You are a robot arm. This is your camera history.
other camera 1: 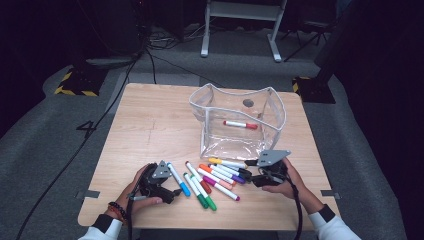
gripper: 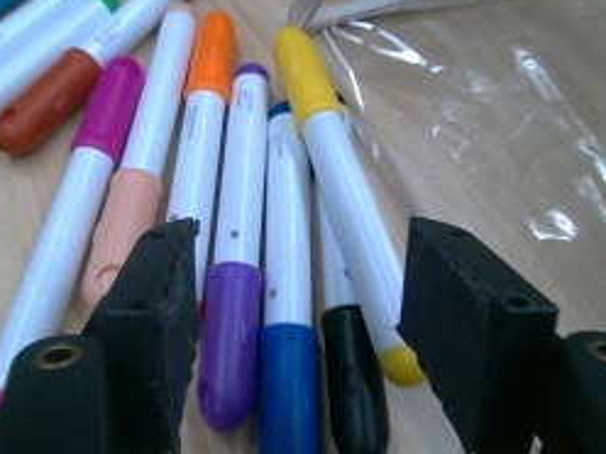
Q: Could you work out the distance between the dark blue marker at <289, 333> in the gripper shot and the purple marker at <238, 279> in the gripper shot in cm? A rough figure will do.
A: 2cm
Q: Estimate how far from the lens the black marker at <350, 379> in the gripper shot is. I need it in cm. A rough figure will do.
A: 15cm
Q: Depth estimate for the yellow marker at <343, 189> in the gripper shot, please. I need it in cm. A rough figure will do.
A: 17cm
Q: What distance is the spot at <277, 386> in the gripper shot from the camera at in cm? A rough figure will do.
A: 15cm
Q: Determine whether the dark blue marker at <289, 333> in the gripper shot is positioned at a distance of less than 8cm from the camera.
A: No
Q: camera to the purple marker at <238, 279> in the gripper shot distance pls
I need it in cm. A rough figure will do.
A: 16cm
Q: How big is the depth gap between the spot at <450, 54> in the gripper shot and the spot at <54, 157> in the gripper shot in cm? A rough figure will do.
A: 6cm
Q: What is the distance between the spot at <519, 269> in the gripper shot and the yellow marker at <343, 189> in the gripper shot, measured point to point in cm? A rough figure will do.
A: 8cm
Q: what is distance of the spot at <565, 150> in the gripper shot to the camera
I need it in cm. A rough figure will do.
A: 23cm
